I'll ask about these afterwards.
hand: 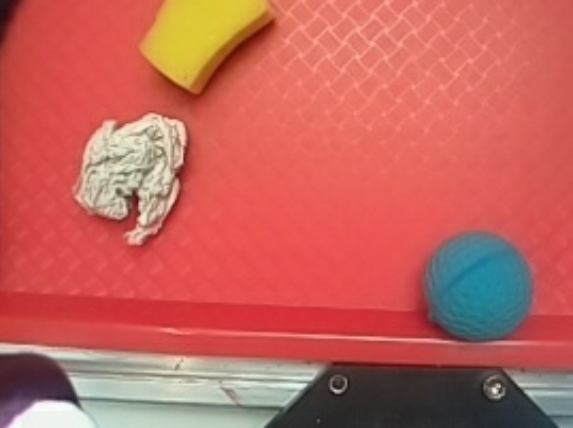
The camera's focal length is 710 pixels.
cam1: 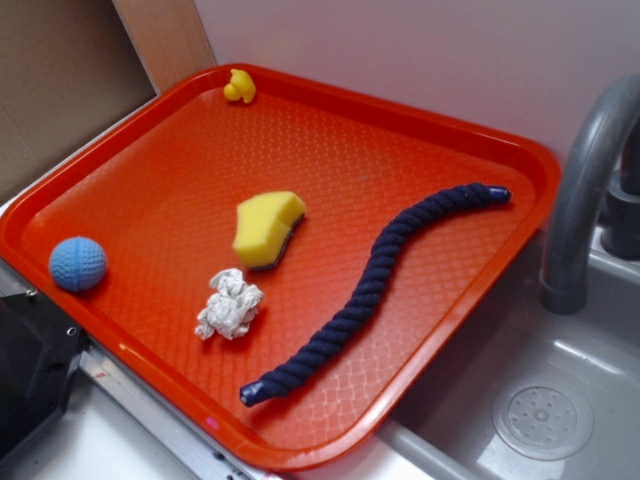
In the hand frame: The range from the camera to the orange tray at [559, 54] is 31.8 cm.
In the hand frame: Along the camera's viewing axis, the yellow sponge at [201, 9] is 29.9 cm out.
